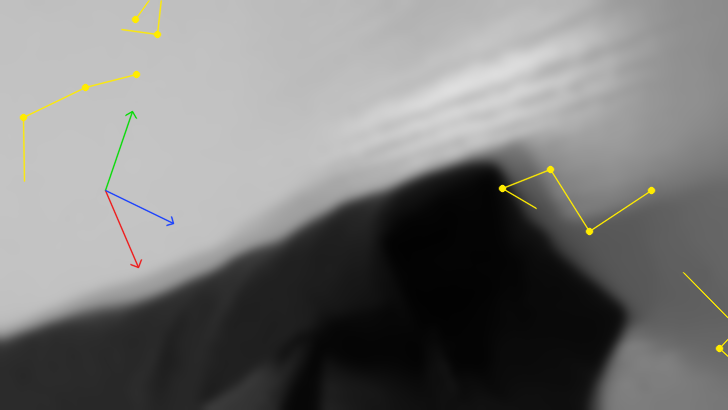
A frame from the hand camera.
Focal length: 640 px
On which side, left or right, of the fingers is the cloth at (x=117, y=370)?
left

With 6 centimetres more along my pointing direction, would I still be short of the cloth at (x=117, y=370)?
no

